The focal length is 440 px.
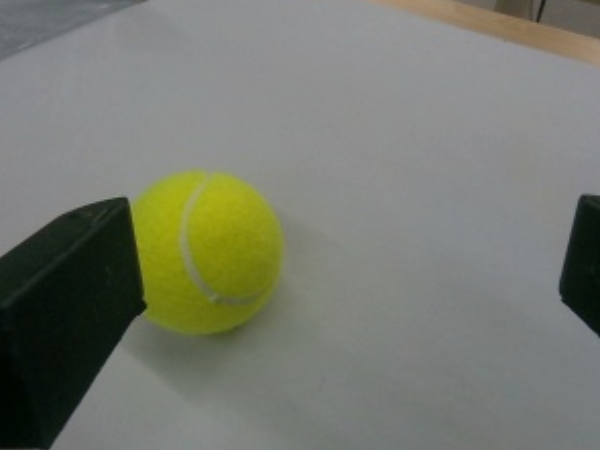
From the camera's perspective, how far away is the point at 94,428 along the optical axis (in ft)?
0.563

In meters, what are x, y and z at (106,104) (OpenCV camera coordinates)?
(-0.133, -0.083, 0.310)

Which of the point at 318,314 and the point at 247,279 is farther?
the point at 318,314

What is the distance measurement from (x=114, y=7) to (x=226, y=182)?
332mm

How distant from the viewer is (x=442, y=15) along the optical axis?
1.426 feet

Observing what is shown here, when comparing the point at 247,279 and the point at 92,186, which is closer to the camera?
the point at 247,279

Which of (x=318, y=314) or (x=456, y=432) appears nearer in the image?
(x=456, y=432)

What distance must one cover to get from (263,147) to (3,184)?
0.497 ft

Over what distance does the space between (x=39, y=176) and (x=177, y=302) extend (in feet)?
0.533

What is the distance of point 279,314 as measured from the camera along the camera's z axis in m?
0.201

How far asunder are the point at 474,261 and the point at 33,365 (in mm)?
199

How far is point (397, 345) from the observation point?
0.624 ft

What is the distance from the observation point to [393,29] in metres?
0.379

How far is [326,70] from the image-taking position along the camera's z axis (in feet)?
1.102

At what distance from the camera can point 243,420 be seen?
0.564 feet

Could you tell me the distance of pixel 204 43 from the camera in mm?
364

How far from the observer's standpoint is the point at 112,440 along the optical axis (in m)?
0.169

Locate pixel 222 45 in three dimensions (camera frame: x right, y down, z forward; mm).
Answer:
(-62, -146, 361)

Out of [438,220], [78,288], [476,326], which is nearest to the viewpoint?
[78,288]

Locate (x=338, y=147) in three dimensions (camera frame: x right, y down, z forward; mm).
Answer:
(25, -49, 277)

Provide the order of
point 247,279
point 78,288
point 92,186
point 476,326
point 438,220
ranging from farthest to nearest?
1. point 92,186
2. point 438,220
3. point 476,326
4. point 247,279
5. point 78,288

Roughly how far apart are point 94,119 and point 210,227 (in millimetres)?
191

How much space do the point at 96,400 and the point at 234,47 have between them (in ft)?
0.920
